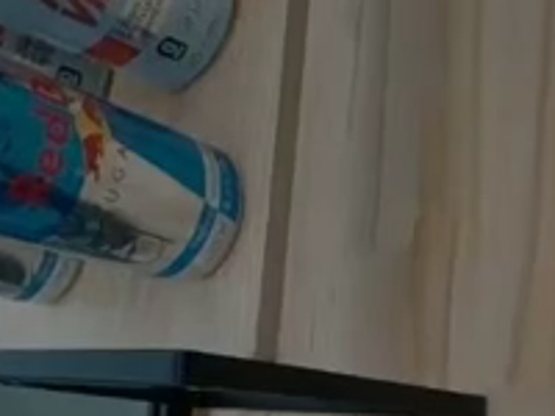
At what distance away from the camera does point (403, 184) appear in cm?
46.2

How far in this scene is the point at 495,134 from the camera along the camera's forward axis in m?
0.430

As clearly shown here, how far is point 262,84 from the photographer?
0.329 m

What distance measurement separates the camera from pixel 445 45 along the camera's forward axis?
466 millimetres

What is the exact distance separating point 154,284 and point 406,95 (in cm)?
19.4

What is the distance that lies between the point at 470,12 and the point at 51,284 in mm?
244

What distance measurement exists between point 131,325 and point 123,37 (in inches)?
4.24

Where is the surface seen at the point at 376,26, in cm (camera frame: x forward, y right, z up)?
(50.3, 5.3, 9.7)

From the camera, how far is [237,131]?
1.087ft

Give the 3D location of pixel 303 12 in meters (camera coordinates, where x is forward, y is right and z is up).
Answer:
(0.336, 0.009, 0.070)

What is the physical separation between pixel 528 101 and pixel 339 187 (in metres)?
0.115

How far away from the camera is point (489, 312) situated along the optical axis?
15.99 inches

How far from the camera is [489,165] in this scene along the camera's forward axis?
42.8 centimetres

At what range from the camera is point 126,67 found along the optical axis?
0.339 metres

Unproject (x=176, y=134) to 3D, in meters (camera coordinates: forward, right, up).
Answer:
(0.314, -0.035, 0.024)

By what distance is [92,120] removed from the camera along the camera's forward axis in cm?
27.9

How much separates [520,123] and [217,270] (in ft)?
0.587
